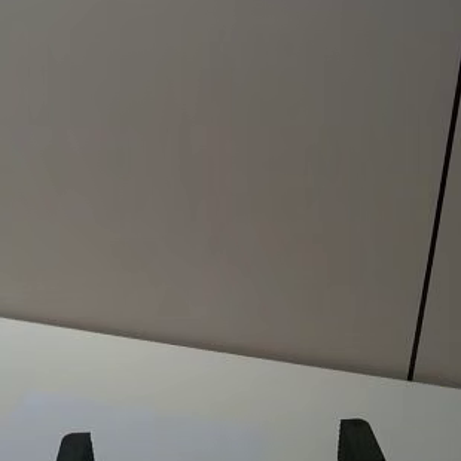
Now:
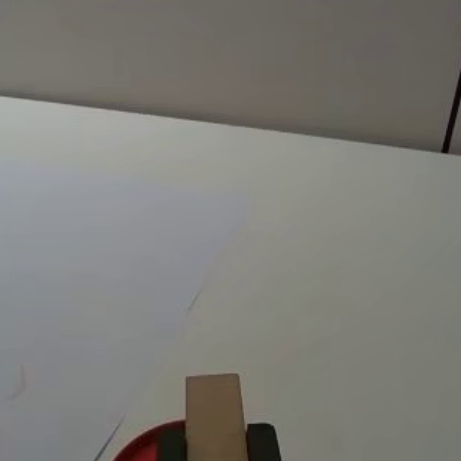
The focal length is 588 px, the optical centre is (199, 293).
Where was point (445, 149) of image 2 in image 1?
[410, 376]
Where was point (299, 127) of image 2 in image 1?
[289, 355]
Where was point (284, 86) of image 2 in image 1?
[276, 325]
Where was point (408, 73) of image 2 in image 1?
[376, 319]
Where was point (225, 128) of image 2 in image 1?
[227, 356]
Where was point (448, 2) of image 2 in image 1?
[404, 272]
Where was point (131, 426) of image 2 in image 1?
out of view
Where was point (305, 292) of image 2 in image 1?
out of view
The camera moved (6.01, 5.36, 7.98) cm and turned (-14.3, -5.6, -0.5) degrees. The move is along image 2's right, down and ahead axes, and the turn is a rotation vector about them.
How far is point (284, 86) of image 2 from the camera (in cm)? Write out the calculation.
In image 1: (276, 325)
Lens distortion: small
Corrected for the turn = (276, 325) rotated by (14.3, 5.6, 0.5) degrees = (338, 177)
Shift in y = 177 − 86 = 91 px
Pixels from centre = 177 − 293 = -116 px
Depth = (focal length × move down − pixels from centre × move ahead) ÷ shift = (588 × 5.36 − (-116) × 7.98) ÷ 91 = (3151.68 − (-925.68)) ÷ 91 = 4077.36 ÷ 91 = 44.8 cm
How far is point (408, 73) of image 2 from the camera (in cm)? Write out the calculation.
In image 1: (376, 319)
Lens distortion: small
Corrected for the turn = (376, 319) rotated by (14.3, 5.6, 0.5) degrees = (446, 171)
Shift in y = 171 − 73 = 98 px
Pixels from centre = 171 − 293 = -122 px
Depth = (focal length × move down − pixels from centre × move ahead) ÷ shift = (588 × 5.36 − (-122) × 7.98) ÷ 98 = (3151.68 − (-973.56)) ÷ 98 = 4125.24 ÷ 98 = 42.1 cm
